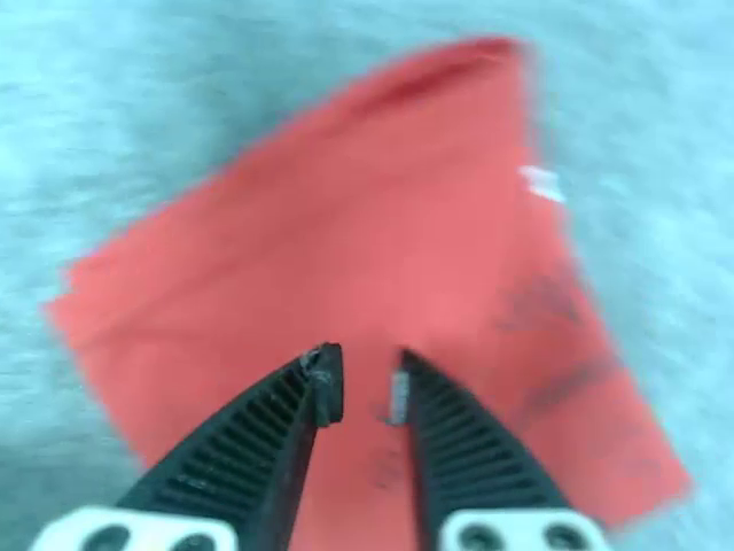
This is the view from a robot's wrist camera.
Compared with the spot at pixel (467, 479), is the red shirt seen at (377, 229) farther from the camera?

yes

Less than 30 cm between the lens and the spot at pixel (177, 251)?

yes

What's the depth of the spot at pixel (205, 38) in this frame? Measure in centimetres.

The spot at pixel (205, 38) sits about 16 cm away.

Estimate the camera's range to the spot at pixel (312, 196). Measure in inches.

About 7 in.

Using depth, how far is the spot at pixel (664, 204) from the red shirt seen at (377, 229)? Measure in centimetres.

Around 10 cm.

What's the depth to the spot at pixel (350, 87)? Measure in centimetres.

I'd say 17 cm.

